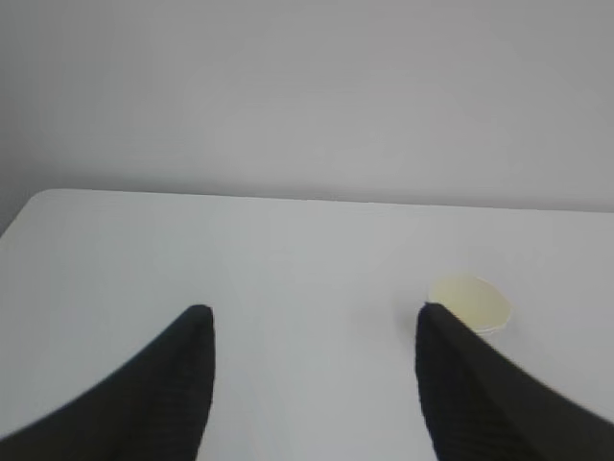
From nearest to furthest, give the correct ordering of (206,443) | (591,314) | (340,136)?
(206,443) < (591,314) < (340,136)

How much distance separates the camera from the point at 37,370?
0.461m

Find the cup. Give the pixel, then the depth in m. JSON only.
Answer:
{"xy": [469, 303], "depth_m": 0.471}

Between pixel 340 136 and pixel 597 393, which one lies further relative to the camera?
pixel 340 136

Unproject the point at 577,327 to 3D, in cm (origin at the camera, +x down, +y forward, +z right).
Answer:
(12.8, 54.0, 30.6)

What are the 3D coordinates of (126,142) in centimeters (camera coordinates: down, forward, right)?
(-10.3, 68.0, -25.9)

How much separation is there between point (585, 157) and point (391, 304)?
37.0cm

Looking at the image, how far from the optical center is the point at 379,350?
50.3cm

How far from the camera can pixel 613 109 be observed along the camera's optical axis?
2.044ft

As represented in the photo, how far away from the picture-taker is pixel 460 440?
3.46 inches

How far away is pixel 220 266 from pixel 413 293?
0.237 m

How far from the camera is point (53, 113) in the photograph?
0.650 m

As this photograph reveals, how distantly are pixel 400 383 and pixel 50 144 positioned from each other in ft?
1.887

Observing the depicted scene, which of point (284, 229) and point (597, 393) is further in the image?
point (284, 229)

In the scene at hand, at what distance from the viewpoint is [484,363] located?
8.8 centimetres

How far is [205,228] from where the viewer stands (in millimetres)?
635

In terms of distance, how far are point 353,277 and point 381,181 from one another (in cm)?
19.3

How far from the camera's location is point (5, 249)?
0.583m
